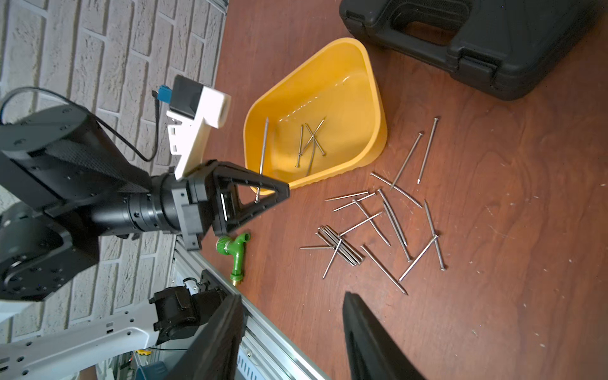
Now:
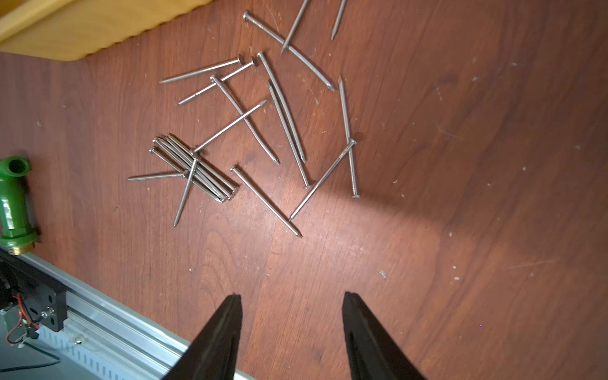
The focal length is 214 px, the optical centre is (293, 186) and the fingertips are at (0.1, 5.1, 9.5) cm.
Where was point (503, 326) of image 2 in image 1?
out of view
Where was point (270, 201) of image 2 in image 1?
[385, 268]
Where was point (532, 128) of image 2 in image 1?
[565, 234]
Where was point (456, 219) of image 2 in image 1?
[526, 293]
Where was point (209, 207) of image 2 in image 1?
[345, 269]
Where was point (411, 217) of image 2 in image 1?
[489, 289]
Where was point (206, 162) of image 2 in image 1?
[346, 242]
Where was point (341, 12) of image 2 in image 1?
[422, 171]
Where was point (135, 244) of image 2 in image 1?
[296, 288]
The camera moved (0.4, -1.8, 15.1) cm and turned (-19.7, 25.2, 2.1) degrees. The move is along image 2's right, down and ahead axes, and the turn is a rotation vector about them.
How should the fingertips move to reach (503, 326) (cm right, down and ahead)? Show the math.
Same point in image 1: out of view, so can't triangulate
Estimated depth ≈ 14.4 cm
Right of the camera ≈ 14.2 cm
Down from the camera ≈ 8.8 cm
From the fingertips = (right, down, depth) - fingertips = (14.2, 8.8, 14.4) - (0.1, 5.1, 9.5) = (14.1, 3.7, 4.9) cm
Would closing now pinch that exact spot? no
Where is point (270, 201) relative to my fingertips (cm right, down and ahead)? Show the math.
Same point in image 1: (385, 268)
Lens distortion: small, but non-square pixels can throw off triangulation
Estimated depth ≈ 16.6 cm
Right of the camera = (x - centre x) · depth / focal length = (270 - 293) · 16.6 / 214 = -1.8 cm
Down from the camera = (y - centre y) · depth / focal length = (201 - 186) · 16.6 / 214 = 1.2 cm
From the fingertips = (right, down, depth) - fingertips = (-1.8, 1.2, 16.6) - (0.1, 5.1, 9.5) = (-1.9, -3.9, 7.1) cm
Would closing now pinch that exact spot? no
